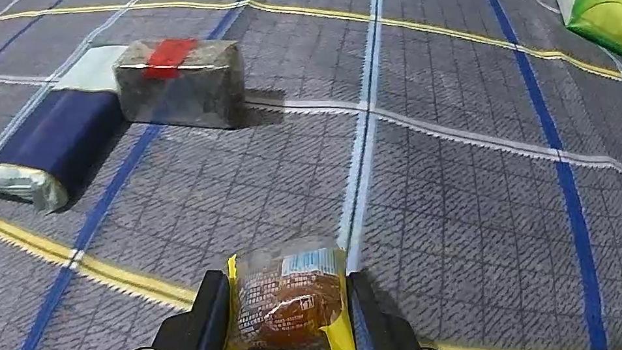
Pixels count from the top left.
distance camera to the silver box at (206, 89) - 17.3 cm.
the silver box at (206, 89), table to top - 3.4 cm.
